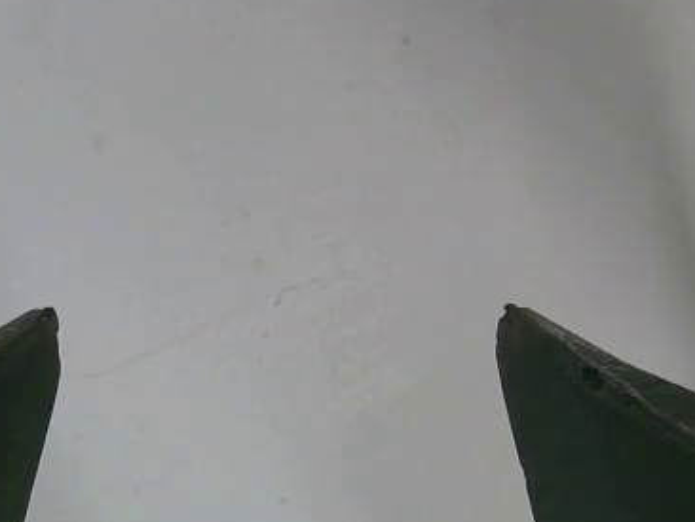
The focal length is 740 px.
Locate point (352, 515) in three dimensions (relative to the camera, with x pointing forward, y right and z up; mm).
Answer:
(441, 2, -149)

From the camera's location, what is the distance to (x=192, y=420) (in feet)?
1.29

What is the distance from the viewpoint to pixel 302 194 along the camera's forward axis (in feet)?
1.34

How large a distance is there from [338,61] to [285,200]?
8.4 cm

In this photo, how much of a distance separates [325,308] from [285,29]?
157mm

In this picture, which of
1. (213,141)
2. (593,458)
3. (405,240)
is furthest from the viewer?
(405,240)

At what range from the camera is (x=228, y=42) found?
1.255 feet

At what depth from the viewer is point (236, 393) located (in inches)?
15.82

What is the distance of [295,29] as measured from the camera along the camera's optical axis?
397 millimetres

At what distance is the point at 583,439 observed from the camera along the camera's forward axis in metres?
0.11

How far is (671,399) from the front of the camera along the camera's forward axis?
0.10 m

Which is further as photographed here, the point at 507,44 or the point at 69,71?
the point at 507,44

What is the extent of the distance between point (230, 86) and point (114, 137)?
6.8 centimetres

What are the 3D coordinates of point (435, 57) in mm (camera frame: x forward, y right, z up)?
(436, 51, 121)

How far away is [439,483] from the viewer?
46.5cm

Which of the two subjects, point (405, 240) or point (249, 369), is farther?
point (405, 240)

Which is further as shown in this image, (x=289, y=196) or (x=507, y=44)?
(x=507, y=44)

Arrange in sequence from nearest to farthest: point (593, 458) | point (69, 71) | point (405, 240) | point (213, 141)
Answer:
point (593, 458) < point (69, 71) < point (213, 141) < point (405, 240)

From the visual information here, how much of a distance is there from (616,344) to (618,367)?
1.412ft

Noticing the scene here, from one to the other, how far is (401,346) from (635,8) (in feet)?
0.90

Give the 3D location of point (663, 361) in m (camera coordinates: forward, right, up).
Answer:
(0.535, 0.220, -0.069)

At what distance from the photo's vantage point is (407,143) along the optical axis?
1.421ft

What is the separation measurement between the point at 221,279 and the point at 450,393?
0.17 m
